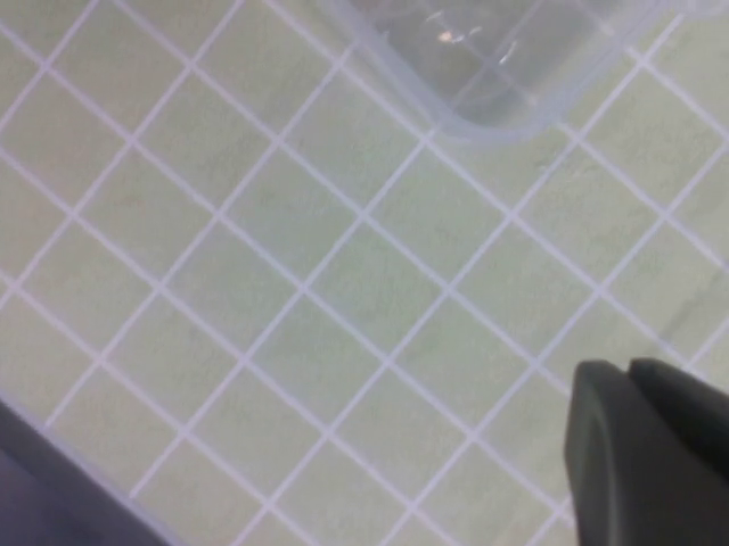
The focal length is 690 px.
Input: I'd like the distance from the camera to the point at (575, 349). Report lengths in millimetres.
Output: 291 mm or so.
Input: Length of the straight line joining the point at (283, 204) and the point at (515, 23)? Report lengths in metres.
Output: About 0.121 m, straight-line.
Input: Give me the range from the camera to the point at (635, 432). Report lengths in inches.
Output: 3.5 in.
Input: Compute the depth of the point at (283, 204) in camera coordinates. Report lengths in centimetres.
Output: About 29.5 cm.
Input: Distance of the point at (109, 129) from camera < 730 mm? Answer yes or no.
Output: Yes
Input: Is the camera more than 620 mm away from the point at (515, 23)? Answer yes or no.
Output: No
